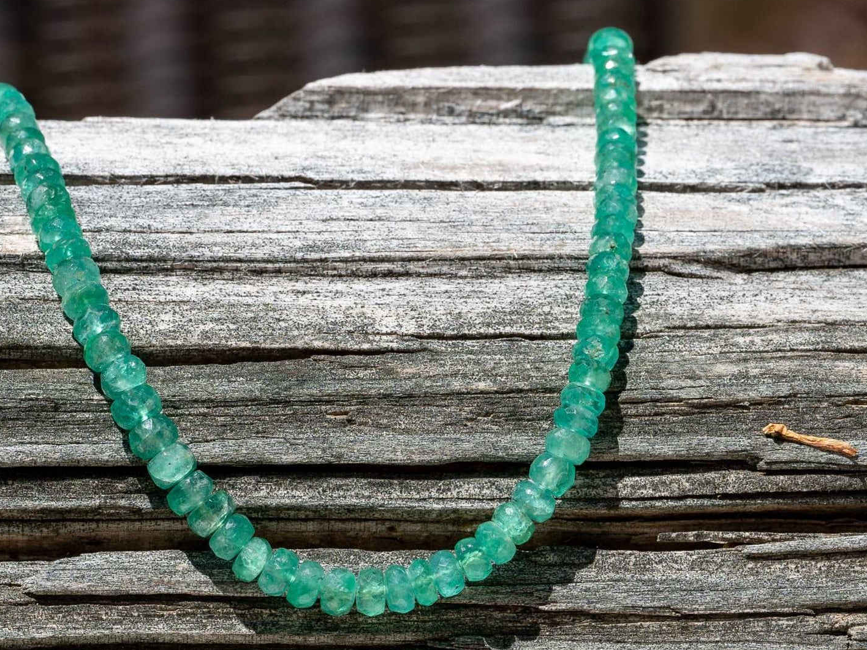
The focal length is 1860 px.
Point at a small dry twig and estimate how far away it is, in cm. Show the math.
Position in the image: (811, 440)
Edges: (765, 428), (858, 453)
Size in the image = sqrt((858 - 765)**2 + (453 - 428)**2) = 96 px
Physical size ~ 1.4 cm
Depth = focal length * physical size / size in the image = 1860 * 1.4 / 96 = 27.1 cm
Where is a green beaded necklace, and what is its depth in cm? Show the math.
Position in the image: (212, 499)
Edges: (78, 342), (608, 385)
Size in the image = sqrt((608 - 78)**2 + (385 - 342)**2) = 532 px
Physical size ~ 7.4 cm
Depth = focal length * physical size / size in the image = 1860 * 7.4 / 532 = 25.9 cm
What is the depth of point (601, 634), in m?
0.261
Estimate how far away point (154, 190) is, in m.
0.280
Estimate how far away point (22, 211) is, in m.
0.273
